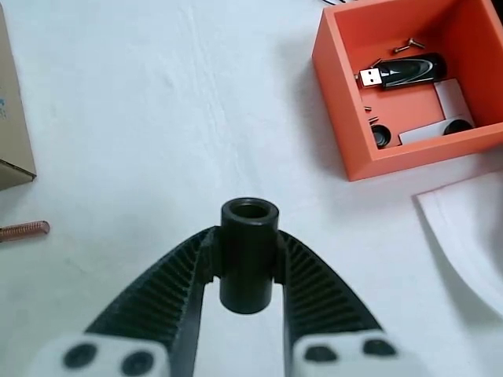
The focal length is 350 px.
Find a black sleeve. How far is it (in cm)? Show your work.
Position in the image: (248, 270)
Opposite edges: (249, 314), (255, 197)
Size in the image = sqrt((255 - 249)^2 + (314 - 197)^2) = 117 px
Physical size: about 4.7 cm
Depth = focal length * physical size / size in the image = 350 * 4.7 / 117 = 14.1 cm
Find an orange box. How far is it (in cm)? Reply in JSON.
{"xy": [424, 153], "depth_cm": 20.8}
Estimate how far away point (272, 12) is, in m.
0.272
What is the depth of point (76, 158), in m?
0.249
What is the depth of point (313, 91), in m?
0.257
